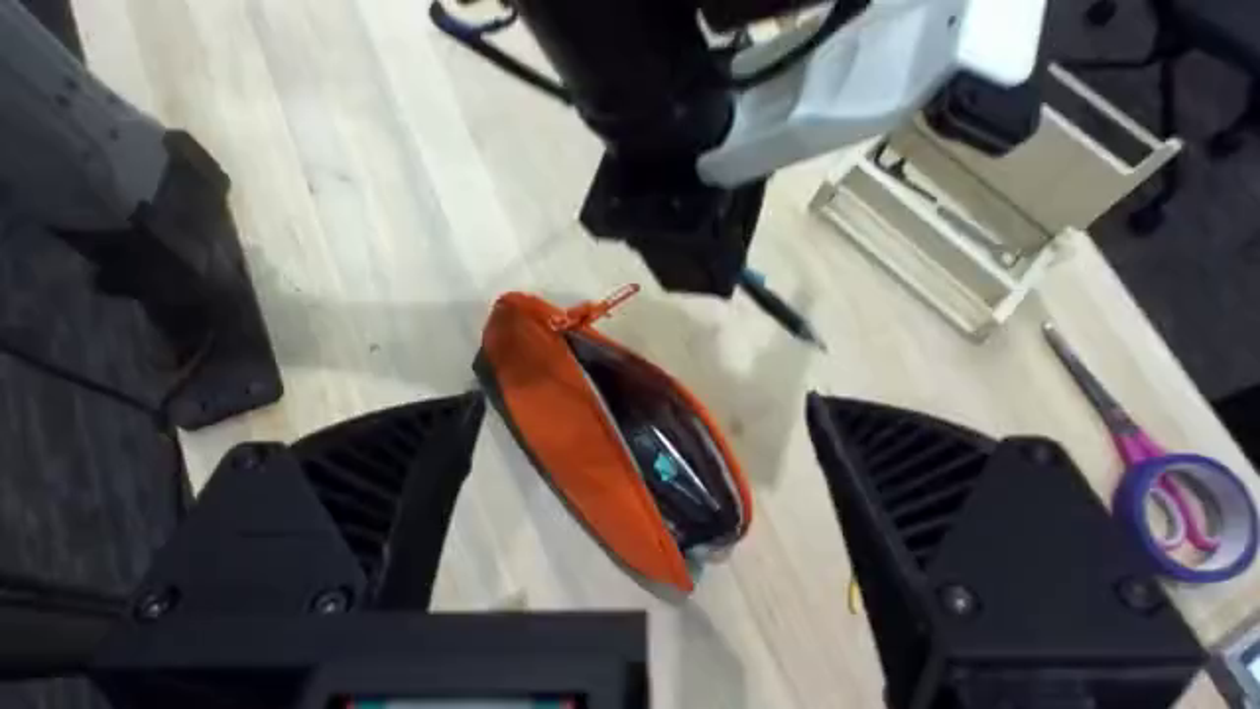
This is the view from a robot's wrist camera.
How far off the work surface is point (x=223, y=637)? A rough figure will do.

422 mm

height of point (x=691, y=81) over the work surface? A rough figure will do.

306 mm

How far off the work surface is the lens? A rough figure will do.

521 mm

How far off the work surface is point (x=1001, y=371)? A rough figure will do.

0 mm

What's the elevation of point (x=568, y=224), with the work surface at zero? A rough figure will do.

0 mm

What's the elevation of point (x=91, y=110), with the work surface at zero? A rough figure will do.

187 mm

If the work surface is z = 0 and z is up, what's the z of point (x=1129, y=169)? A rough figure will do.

118 mm

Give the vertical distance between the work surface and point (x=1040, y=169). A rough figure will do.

83 mm

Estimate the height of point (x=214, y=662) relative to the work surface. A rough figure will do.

425 mm

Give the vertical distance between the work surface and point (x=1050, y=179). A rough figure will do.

82 mm

